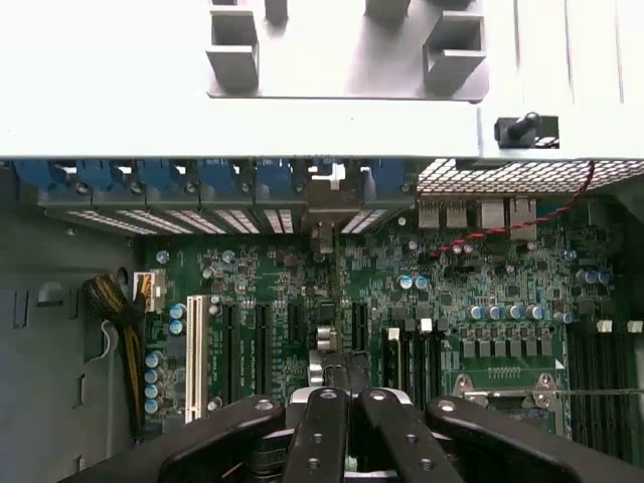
In this image, the depth of the spot at pixel (190, 356) is roughly 236 millimetres.
From the viewpoint of this photo, the spot at pixel (323, 38) is 288 millimetres away.
Looking through the camera, the spot at pixel (407, 147) is about 112 millimetres away.
The spot at pixel (272, 92) lies at roughly 283 millimetres from the camera.
From where the picture was taken, the spot at pixel (283, 370) is about 250 millimetres away.
From the lens, the spot at pixel (210, 217) is about 182 millimetres away.
Seen from the camera, the spot at pixel (250, 392) lies at a depth of 247 millimetres.
